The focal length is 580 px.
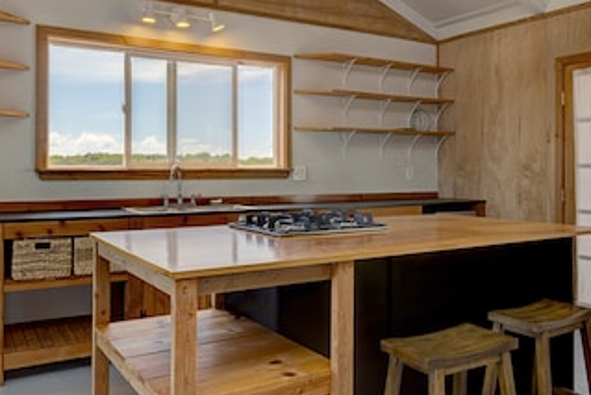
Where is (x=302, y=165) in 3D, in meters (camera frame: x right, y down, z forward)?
(0.07, -0.27, 4.80)

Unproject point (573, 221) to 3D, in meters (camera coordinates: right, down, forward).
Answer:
(2.11, 0.18, 4.35)

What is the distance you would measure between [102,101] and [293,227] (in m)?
2.32

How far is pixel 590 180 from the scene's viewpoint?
4.22 meters

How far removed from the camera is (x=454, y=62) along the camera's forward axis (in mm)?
5299

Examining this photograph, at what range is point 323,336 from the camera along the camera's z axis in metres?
2.28

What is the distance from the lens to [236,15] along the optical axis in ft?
14.5

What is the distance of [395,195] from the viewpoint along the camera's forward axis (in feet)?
17.4

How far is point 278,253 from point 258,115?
2950 millimetres

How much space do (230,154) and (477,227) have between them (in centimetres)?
235

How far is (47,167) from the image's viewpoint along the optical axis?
3789 millimetres

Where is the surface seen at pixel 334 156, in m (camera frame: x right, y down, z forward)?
(0.34, -0.36, 4.96)

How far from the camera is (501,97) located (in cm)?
486

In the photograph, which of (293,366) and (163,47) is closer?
(293,366)

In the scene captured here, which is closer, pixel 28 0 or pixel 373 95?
pixel 28 0

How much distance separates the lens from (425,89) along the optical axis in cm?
540

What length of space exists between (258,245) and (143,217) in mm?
1620

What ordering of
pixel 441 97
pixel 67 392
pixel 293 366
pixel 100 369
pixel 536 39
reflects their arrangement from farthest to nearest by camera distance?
1. pixel 441 97
2. pixel 536 39
3. pixel 67 392
4. pixel 100 369
5. pixel 293 366

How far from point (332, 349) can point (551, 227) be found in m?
1.37

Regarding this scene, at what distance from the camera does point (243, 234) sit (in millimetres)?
2355

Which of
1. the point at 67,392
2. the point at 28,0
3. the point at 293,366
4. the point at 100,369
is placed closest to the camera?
the point at 293,366

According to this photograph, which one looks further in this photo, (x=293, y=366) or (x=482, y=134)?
(x=482, y=134)

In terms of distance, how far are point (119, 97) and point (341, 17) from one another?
2.04 metres
